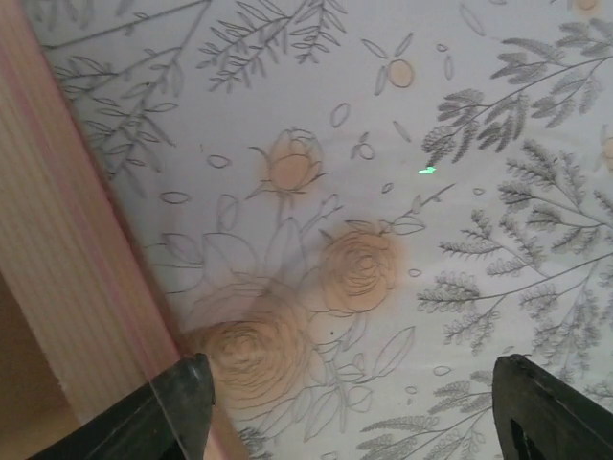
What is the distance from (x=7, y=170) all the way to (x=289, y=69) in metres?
0.075

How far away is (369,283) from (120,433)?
0.086m

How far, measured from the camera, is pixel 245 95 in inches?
4.74

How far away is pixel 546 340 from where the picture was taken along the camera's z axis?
0.504 ft

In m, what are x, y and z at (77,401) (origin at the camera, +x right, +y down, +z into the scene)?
(-0.055, 0.041, 0.104)

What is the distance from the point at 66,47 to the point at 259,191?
0.196 ft

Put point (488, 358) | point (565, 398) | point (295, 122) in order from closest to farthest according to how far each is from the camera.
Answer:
point (565, 398)
point (295, 122)
point (488, 358)

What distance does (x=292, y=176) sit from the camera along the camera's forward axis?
0.410 ft

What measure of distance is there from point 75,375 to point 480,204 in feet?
0.429

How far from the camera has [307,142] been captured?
0.126m

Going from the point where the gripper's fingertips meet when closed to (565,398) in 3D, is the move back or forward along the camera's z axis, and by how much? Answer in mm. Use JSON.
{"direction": "back", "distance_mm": 31}

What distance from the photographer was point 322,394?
0.131 metres

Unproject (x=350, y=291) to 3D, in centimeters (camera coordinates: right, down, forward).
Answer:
(1.4, 2.0, 13.2)

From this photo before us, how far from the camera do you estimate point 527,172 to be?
0.147 metres

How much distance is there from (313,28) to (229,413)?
0.117 m

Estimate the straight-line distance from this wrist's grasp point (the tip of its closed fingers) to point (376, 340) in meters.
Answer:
0.043

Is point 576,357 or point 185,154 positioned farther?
point 576,357

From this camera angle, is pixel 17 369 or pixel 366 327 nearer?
pixel 17 369

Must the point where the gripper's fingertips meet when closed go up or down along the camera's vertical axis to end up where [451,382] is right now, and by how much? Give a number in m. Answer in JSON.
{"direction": "down", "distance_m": 0.020}

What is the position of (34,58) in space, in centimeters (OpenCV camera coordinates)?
(-6.4, -4.0, 10.2)

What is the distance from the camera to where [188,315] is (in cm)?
12.0

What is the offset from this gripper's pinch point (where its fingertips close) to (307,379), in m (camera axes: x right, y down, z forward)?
(-0.010, 0.012, 0.035)

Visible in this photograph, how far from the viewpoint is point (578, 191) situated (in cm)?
15.4

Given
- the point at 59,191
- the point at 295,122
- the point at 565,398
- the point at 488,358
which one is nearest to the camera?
the point at 565,398

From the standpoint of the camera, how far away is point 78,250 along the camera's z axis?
0.101 m

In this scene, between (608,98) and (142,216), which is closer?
(142,216)

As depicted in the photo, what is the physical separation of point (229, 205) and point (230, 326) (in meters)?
0.035
